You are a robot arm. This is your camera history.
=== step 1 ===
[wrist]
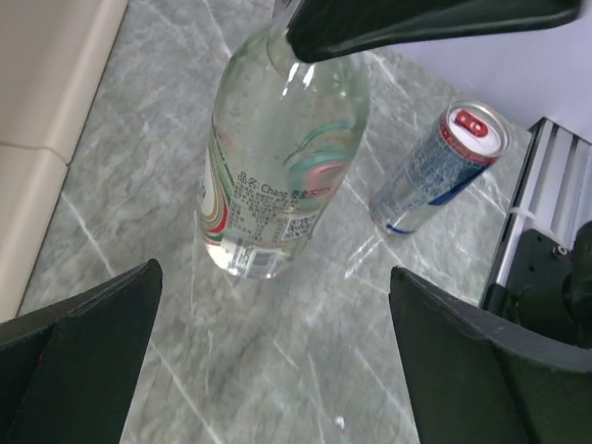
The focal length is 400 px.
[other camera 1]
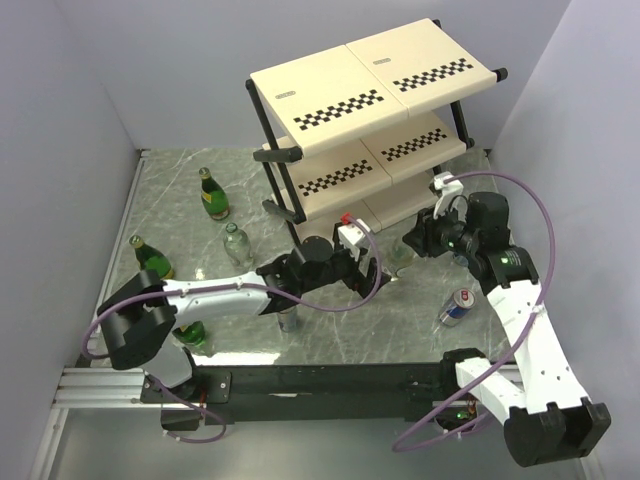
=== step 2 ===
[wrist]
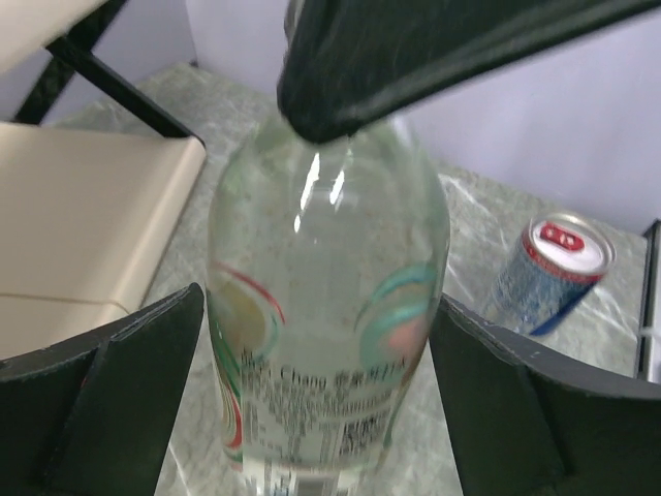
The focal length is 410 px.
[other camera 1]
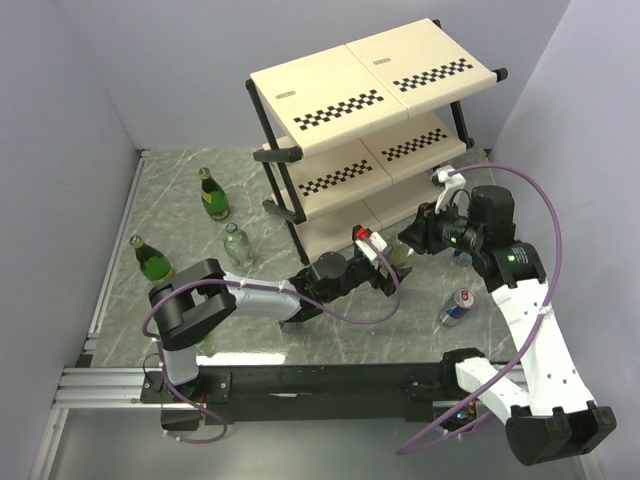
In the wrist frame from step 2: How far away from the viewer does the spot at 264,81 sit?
Somewhere near 63.0 centimeters.
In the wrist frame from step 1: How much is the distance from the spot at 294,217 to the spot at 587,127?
About 51.4 centimeters, straight-line.
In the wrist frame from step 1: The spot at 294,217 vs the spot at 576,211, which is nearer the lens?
The spot at 294,217 is nearer the lens.
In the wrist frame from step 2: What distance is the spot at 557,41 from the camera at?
Somewhere near 6.3 centimeters.
